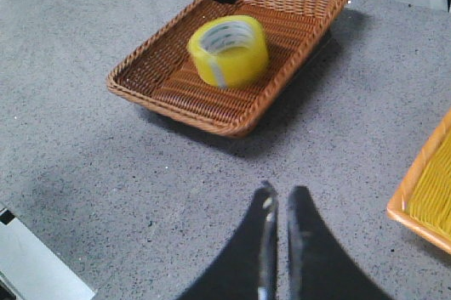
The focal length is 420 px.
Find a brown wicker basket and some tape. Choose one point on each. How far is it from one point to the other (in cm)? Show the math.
Brown wicker basket: pixel (295, 7), depth ≈ 71.3 cm
Tape: pixel (227, 47), depth ≈ 60.7 cm
Gap across the image ≈ 13.3 cm
Depth gap = 71.3 − 60.7 = 10.6 cm
Distance = √(gap across the image² + depth gap²) = √(13.3² + 10.6²) = 17.0 cm
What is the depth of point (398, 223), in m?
0.440
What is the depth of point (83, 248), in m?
0.479
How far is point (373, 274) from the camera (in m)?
0.409
